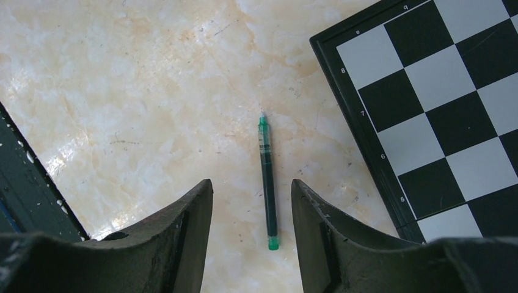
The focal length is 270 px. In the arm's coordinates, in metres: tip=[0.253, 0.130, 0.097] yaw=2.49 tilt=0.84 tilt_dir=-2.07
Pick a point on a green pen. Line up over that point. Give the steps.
Green pen: pixel (265, 152)
Going straight down, the gripper lands at: (269, 168)
Gap right in the image ~ -0.003 m
Gap up in the image ~ 0.013 m
Image right, in the arm's axes = (cos(yaw), sin(yaw)) = (cos(2.49), sin(2.49)) = (-0.795, 0.606)
Image up, in the arm's axes = (-sin(yaw), cos(yaw)) = (-0.606, -0.795)
Move = gap right * image right + gap up * image up = -0.003 * (-0.795, 0.606) + 0.013 * (-0.606, -0.795) = (-0.005, -0.012) m
Target = tip + move = (0.253, 0.130) + (-0.005, -0.012) = (0.248, 0.118) m
Distance to move = sqrt((-0.005)**2 + (-0.012)**2) = 0.013 m
Already lined up (within 0.02 m)? 0.013 < 0.02, so yes
